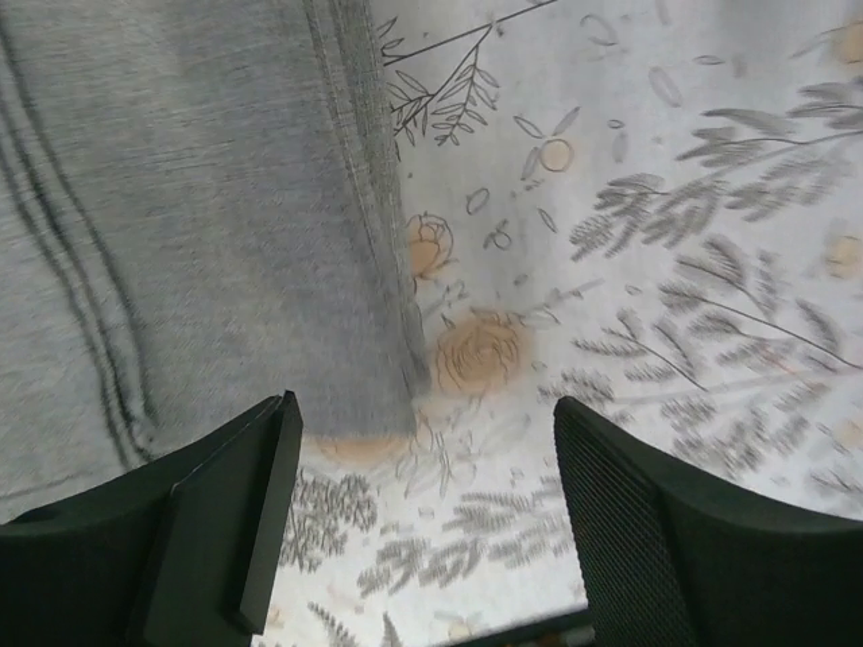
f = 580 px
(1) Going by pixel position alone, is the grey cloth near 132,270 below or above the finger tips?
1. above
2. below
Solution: 1
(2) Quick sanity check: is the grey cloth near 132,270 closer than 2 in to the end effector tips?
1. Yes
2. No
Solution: 2
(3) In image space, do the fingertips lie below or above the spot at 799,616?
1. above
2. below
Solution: 1
